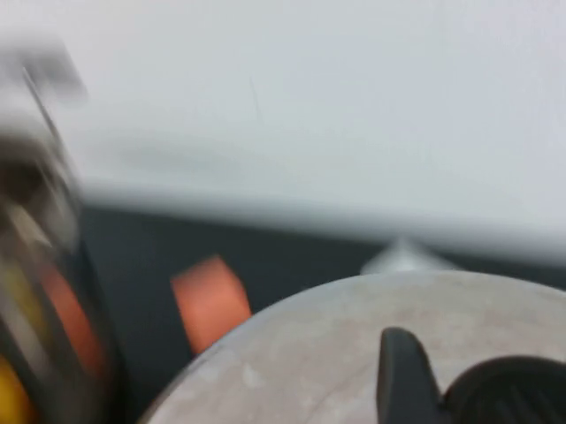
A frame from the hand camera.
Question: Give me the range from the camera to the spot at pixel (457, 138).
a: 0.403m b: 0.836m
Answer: a

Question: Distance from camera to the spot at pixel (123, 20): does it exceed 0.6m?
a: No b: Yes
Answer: a

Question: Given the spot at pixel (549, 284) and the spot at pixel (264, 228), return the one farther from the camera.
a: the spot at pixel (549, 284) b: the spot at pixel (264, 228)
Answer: b

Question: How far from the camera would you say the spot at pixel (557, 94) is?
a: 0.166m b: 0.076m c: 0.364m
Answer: c

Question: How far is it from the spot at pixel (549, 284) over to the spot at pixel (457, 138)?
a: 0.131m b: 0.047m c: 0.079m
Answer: a

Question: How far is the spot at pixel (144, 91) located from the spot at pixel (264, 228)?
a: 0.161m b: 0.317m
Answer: a

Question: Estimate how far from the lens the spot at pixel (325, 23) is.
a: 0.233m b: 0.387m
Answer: b

